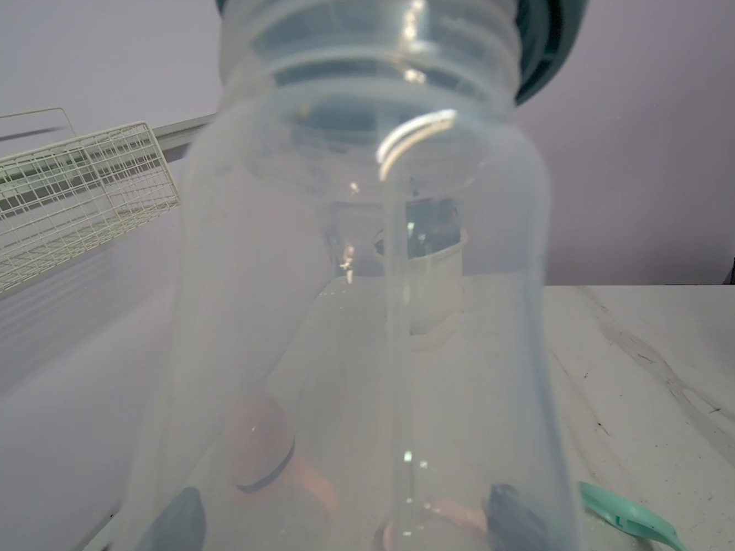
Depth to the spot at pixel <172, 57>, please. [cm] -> 55 cm.
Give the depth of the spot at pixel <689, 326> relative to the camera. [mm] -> Its depth is about 512 mm.
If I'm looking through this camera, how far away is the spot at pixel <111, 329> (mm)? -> Estimated at 490 mm.
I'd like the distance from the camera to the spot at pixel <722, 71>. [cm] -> The depth is 52 cm.
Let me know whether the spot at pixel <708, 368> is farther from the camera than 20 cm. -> yes
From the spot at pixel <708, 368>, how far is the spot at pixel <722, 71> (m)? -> They're about 0.37 m apart.
